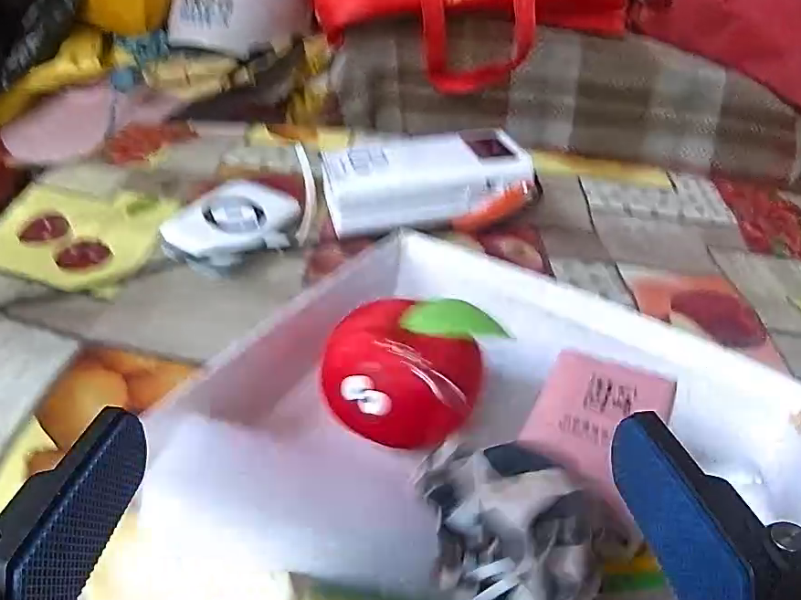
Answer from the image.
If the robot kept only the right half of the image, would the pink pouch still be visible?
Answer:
yes
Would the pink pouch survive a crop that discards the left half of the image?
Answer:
yes
